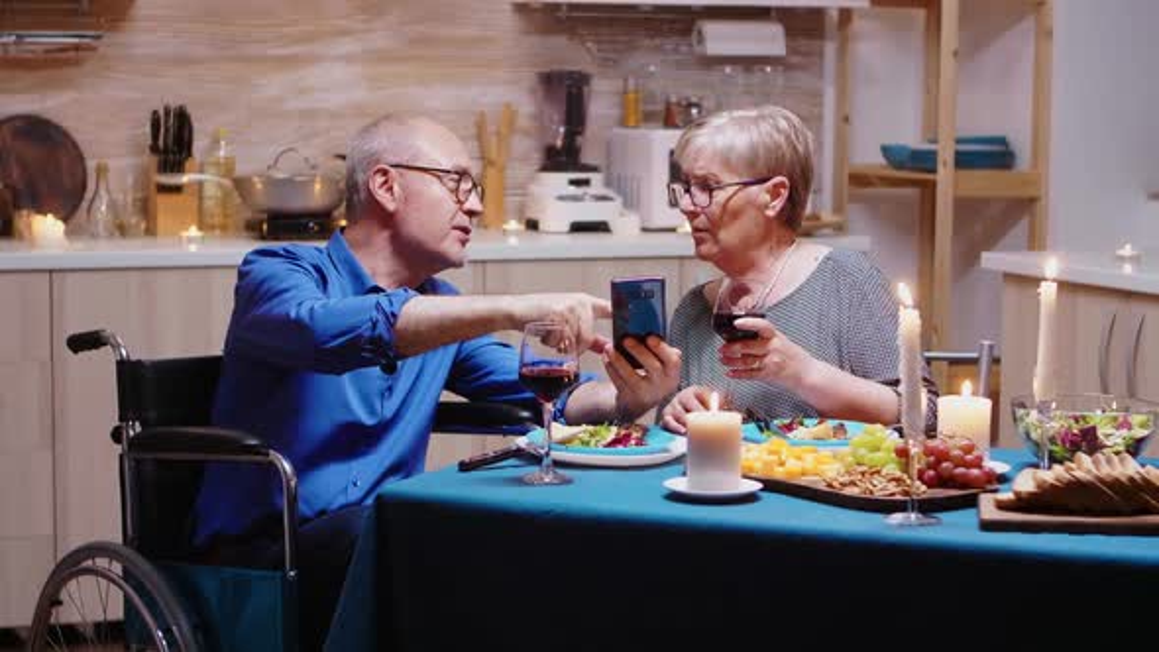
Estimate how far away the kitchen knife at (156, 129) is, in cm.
471.1
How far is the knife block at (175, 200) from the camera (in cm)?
470.7
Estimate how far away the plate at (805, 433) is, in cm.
243.9
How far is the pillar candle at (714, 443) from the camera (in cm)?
203.5
